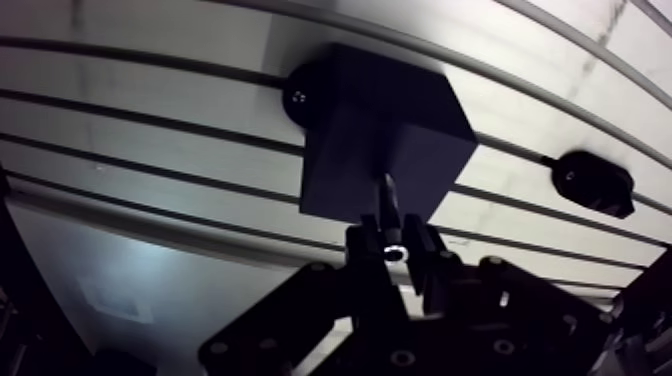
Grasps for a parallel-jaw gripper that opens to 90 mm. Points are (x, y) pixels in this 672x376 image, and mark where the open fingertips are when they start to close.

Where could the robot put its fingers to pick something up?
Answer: [[585, 210], [615, 149]]

